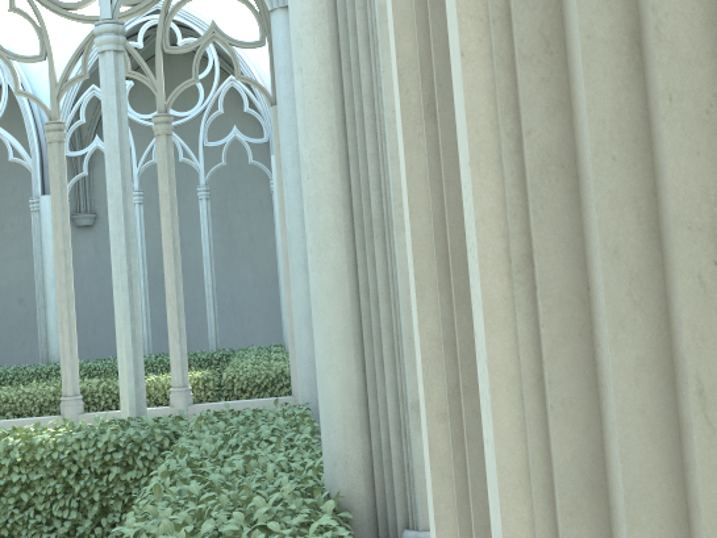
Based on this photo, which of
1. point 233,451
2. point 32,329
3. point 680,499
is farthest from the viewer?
point 32,329

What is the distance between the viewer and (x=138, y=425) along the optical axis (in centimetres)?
919

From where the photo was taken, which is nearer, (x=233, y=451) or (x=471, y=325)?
(x=471, y=325)

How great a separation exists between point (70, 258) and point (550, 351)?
1338 centimetres

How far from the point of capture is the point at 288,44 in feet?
30.5

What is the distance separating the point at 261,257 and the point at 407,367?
22.2 metres

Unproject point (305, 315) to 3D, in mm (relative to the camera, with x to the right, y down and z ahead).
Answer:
(-417, 361, 9242)

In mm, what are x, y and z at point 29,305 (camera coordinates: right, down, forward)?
(-7387, 824, 26119)

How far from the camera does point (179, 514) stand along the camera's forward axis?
4.72 metres

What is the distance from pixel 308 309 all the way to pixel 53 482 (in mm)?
2362

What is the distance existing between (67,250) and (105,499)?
609 cm

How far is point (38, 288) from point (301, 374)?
45.7 ft

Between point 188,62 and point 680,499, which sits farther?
point 188,62

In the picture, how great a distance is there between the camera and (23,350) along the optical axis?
2608 centimetres

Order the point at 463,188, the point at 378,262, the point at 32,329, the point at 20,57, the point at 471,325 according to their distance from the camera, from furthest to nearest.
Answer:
the point at 32,329, the point at 20,57, the point at 378,262, the point at 471,325, the point at 463,188

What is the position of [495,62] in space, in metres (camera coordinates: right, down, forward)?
(0.11, -0.16, 0.90)

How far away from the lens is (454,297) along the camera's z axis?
1.29m

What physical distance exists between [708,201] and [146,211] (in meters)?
26.1

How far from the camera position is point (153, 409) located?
1372cm

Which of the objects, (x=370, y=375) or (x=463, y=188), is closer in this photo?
(x=463, y=188)

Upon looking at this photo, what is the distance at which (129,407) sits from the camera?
9170 mm

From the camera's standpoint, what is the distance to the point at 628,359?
33.2 inches

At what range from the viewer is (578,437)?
88 cm
